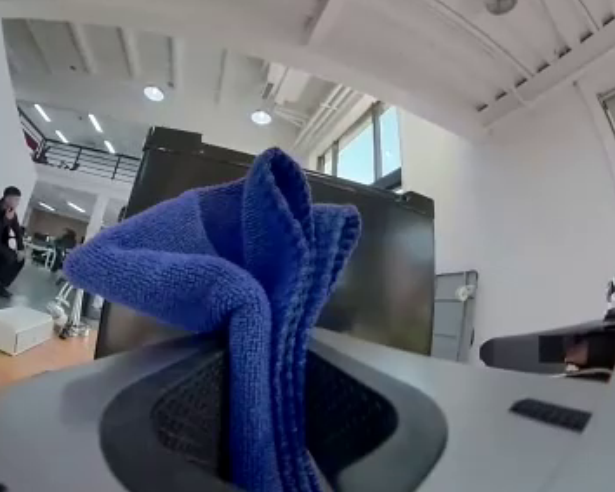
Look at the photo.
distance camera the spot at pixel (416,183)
3.26 meters.
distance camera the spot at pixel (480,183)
2.42 meters.
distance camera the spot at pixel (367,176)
5.06 meters.
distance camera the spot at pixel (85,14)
1.00 meters.
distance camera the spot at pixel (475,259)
2.42 meters.
